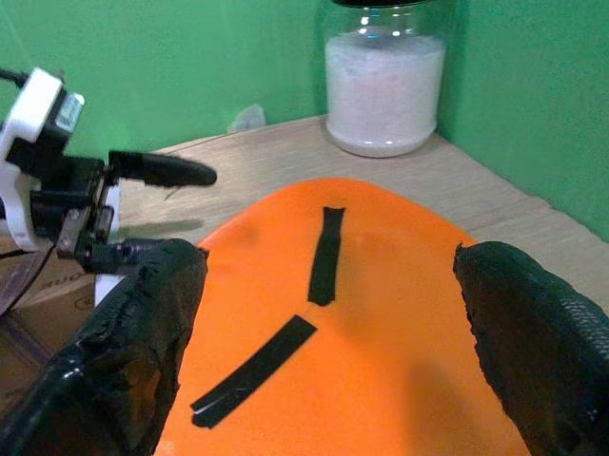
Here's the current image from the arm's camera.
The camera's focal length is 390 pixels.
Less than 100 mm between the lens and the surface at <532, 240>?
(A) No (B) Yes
A
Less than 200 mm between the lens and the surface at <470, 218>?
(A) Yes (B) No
B
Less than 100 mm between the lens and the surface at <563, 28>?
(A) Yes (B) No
B
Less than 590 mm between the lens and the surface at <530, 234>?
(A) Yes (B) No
A
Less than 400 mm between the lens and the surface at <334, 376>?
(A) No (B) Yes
B
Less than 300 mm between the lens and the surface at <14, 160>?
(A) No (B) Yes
B
